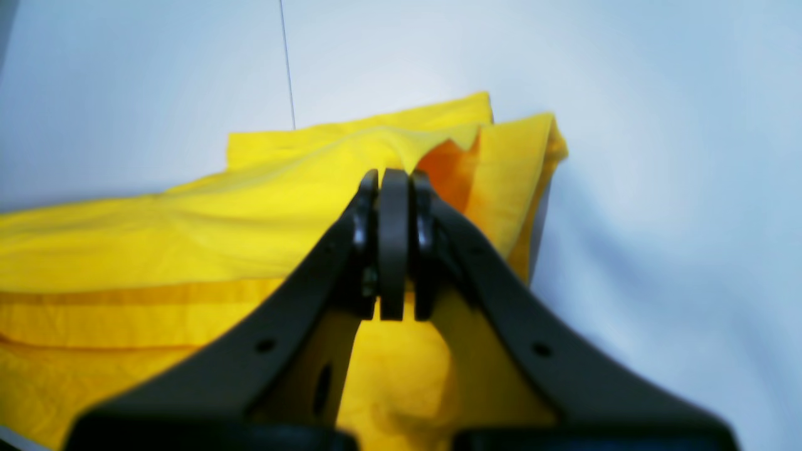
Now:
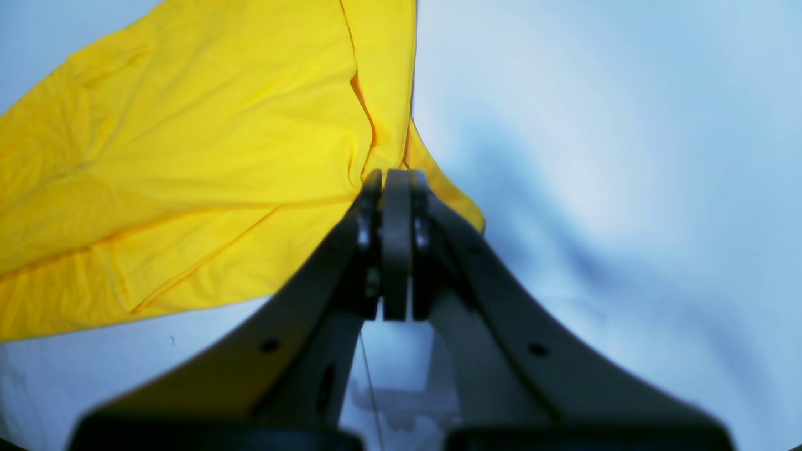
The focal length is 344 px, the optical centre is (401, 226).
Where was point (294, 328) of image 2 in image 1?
on the gripper
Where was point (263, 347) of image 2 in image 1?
on the gripper
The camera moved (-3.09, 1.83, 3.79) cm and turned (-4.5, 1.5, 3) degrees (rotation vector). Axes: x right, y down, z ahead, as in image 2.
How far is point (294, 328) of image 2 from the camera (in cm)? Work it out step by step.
Same point in image 1: it moves with the camera, so can't triangulate
Depth ~ 6.1 cm
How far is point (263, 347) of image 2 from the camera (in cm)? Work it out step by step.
Same point in image 1: it moves with the camera, so can't triangulate
Depth ~ 5.8 cm
